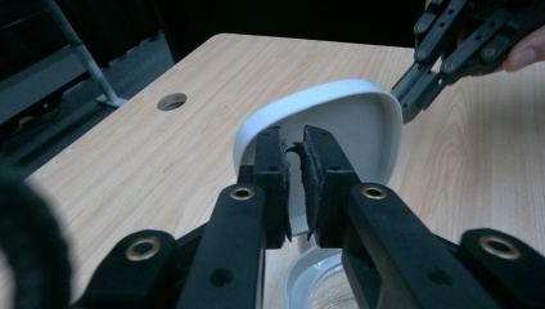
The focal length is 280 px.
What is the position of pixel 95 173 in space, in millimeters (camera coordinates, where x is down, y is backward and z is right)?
(24, -361, -231)

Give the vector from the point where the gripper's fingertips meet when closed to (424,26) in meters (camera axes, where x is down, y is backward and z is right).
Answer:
(-0.096, -0.091, 0.101)

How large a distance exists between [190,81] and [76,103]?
5.678 ft

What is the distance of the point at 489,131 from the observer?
31.7 centimetres

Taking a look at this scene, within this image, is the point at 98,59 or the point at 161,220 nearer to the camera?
the point at 161,220

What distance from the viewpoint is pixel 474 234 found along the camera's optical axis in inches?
2.38

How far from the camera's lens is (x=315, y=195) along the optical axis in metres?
0.088

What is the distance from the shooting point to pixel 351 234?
8.0 cm

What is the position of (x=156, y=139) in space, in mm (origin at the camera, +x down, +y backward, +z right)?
(-21, -390, -163)

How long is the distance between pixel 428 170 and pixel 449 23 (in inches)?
6.00

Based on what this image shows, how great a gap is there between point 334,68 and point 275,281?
0.344 metres

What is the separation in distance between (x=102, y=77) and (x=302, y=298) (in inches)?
70.59

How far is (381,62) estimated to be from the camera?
45.0cm

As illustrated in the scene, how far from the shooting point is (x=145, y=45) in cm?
216.8

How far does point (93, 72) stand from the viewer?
1.550 metres

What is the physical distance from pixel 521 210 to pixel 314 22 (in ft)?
2.194

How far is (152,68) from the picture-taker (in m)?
1.915

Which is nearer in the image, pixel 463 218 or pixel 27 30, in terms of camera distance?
pixel 463 218

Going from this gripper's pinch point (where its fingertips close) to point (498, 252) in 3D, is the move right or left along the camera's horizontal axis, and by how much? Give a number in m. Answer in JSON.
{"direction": "right", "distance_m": 0.036}

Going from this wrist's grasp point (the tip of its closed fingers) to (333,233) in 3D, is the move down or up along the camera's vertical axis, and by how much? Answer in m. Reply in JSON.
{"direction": "down", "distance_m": 0.022}

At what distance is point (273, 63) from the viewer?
494 millimetres

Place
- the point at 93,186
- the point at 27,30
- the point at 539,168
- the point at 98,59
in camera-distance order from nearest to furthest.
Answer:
the point at 539,168 → the point at 93,186 → the point at 27,30 → the point at 98,59

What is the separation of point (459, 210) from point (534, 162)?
0.342ft

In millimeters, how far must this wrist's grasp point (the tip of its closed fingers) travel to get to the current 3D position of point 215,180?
227

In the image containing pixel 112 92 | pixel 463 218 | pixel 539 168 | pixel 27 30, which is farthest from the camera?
pixel 112 92

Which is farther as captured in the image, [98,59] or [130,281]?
[98,59]

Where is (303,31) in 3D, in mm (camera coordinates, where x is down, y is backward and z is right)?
(-351, -793, 89)
